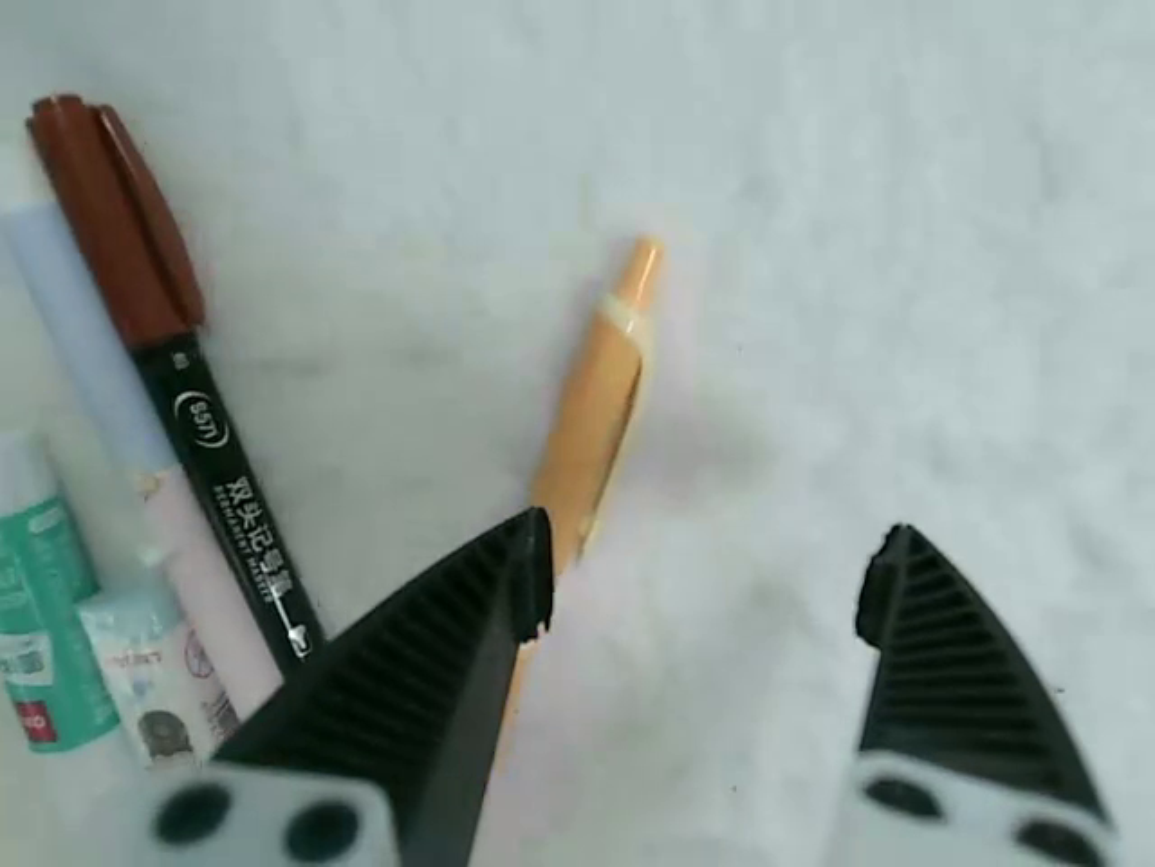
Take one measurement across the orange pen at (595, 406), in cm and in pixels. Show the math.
Real size ≈ 1.5 cm
Endpoints: (561, 395), (633, 418)
Apparent size = √((633 − 561)² + (418 − 395)²) = 76 px
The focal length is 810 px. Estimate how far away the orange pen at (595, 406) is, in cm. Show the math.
Depth = focal length × real size / apparent size = 810 × 1.5 / 76 = 16.0 cm
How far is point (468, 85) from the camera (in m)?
0.146
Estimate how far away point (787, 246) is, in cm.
14.8
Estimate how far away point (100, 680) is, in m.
0.174
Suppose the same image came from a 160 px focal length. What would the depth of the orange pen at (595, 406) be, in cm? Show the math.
Depth = focal length × real size / apparent size = 160 × 1.5 / 76 = 3.2 cm
